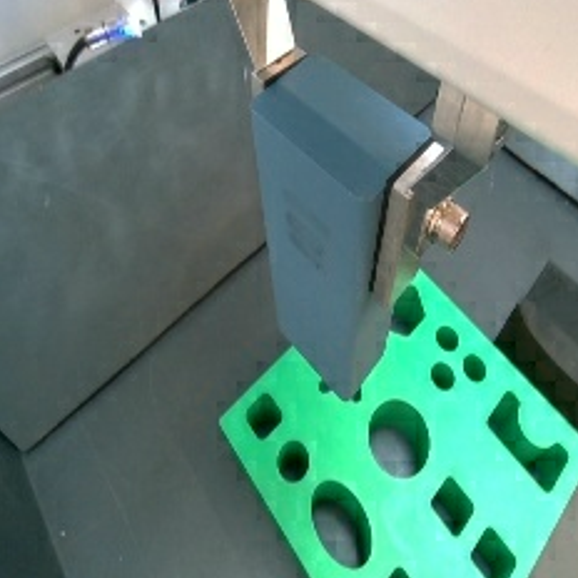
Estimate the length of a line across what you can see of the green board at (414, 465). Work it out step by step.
Actual size ≈ 22.9 cm
Opposite edges: (307, 569), (514, 371)
Size in the image = sqrt((514 - 307)^2 + (569 - 371)^2) = 286 px
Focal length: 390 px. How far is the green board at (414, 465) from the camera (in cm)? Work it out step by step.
Depth = focal length * actual size / size in the image = 390 * 22.9 / 286 = 31.2 cm
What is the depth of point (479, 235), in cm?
50.4
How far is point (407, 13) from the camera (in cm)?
7.2
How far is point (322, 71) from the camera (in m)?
0.13
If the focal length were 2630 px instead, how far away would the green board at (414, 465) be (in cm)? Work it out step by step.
Depth = focal length * actual size / size in the image = 2630 * 22.9 / 286 = 210.6 cm
